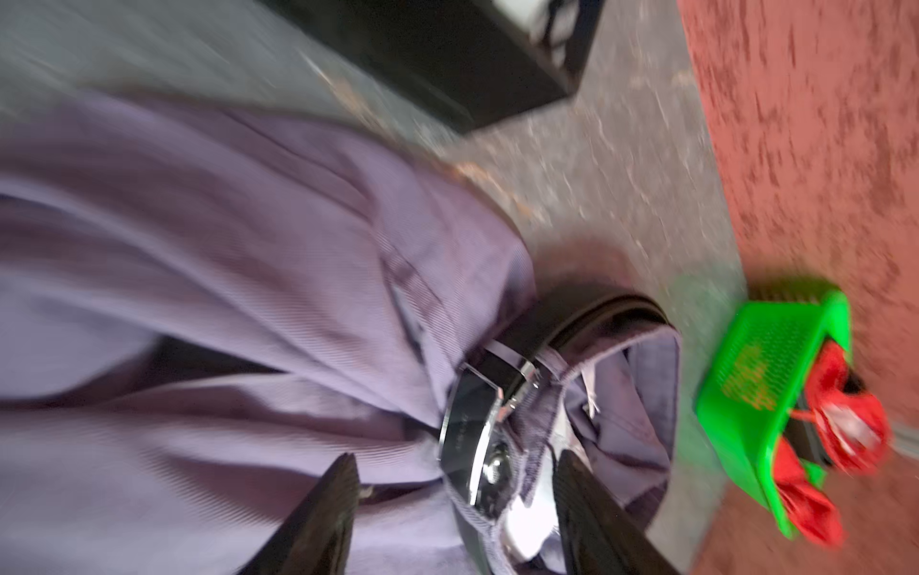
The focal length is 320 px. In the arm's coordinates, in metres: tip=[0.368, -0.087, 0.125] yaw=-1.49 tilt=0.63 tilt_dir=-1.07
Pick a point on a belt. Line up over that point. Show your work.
Belt: pixel (496, 380)
Going straight down, the gripper lands at: (368, 362)
Offset right in the image ≈ 0.069 m
Offset up in the image ≈ -0.023 m
Image right, in the arm's axes = (cos(yaw), sin(yaw)) = (cos(-1.49), sin(-1.49)) = (0.081, -0.997)
Image up, in the arm's axes = (-sin(yaw), cos(yaw)) = (0.997, 0.081)
Move = offset right * image right + offset up * image up = 0.069 * (0.081, -0.997) + (-0.023) * (0.997, 0.081) = (-0.017, -0.071) m
Goal = tip + move = (0.368, -0.087) + (-0.017, -0.071) = (0.351, -0.158) m
Length of the move = sqrt((-0.017)^2 + (-0.071)^2) = 0.073 m
Lined up to begin with (within 0.02 m)? 0.073 >= 0.02, so no
